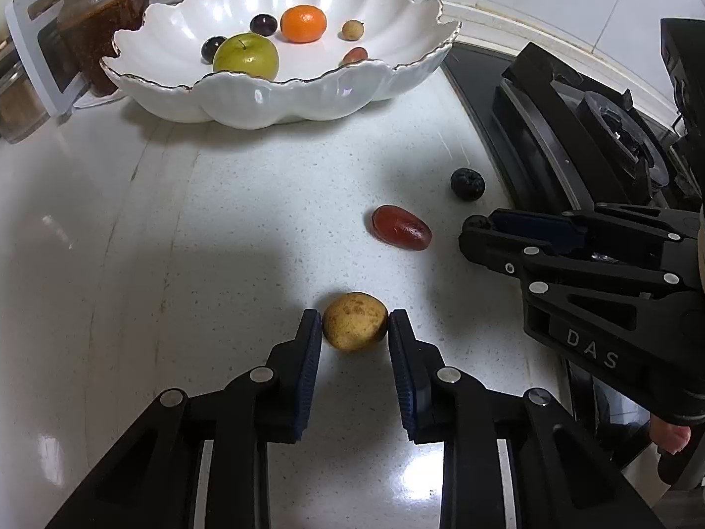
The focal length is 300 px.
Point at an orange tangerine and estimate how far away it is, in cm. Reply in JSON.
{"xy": [304, 23], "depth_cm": 22.7}
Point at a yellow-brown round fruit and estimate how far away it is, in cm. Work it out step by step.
Position in the image: (356, 318)
Endpoints: (355, 292), (355, 350)
Apparent size = 350 − 292 = 58 px
Real size ≈ 2.4 cm
Distance from the camera = focal length × real size / apparent size = 300 × 2.4 / 58 = 12.4 cm
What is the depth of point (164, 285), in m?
0.134
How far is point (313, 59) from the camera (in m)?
0.233
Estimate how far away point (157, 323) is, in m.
0.123
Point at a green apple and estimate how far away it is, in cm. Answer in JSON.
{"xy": [252, 54], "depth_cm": 16.4}
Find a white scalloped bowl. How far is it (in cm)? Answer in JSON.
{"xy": [158, 66], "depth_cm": 19.0}
